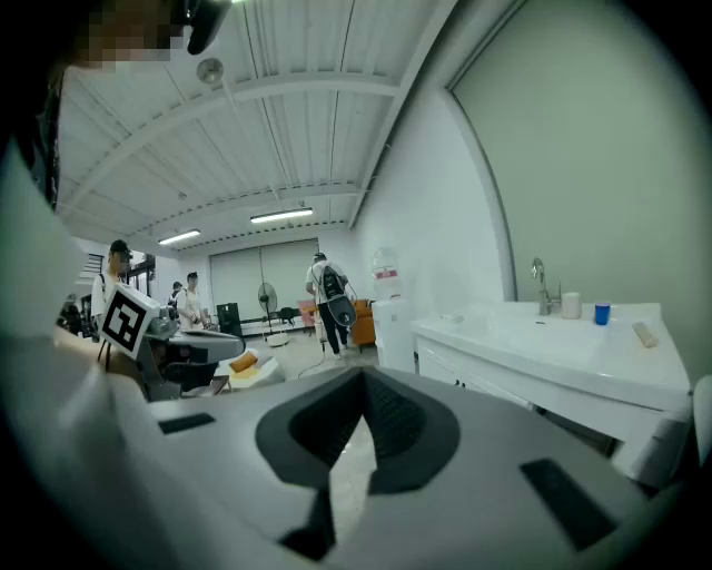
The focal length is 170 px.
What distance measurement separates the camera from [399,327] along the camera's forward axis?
1445mm

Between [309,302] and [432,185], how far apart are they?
12.765ft

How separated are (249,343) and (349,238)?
3722 millimetres

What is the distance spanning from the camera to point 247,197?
8.289 ft

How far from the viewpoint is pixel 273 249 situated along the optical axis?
14.068 ft

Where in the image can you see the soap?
[646,333]

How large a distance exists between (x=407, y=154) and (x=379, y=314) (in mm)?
1692

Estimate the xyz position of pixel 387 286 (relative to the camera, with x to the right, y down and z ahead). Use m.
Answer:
(0.256, 0.027, 1.492)

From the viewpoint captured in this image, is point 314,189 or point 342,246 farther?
point 342,246

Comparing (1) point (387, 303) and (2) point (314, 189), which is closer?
(1) point (387, 303)

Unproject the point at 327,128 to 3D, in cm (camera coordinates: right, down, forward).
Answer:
(-38.6, -189.1, 159.1)

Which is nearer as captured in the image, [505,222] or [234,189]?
[505,222]

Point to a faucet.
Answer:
[542, 283]

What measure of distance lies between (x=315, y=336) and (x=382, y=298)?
2703 mm

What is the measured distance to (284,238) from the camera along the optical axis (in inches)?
168.95

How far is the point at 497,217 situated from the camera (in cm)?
79.3

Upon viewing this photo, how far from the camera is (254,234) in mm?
4148

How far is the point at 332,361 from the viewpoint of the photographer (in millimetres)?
2301

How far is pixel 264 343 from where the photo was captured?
3.415m
